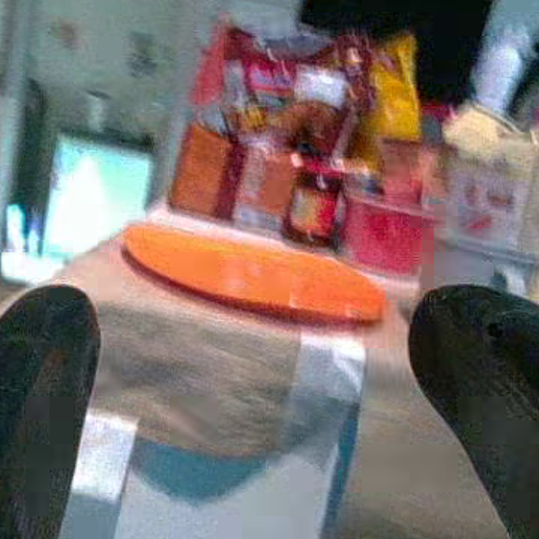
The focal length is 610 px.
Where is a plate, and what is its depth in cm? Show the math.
Position in the image: (255, 275)
Opposite edges: (120, 241), (387, 308)
Size in pixels = √((387 − 120)² + (308 − 241)²) = 275 px
Real size ≈ 21.6 cm
Distance = focal length × real size ÷ size in pixels = 610 × 21.6 ÷ 275 = 47.9 cm
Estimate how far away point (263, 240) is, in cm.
77.8
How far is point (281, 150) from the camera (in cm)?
78.7
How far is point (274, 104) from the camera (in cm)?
78.1
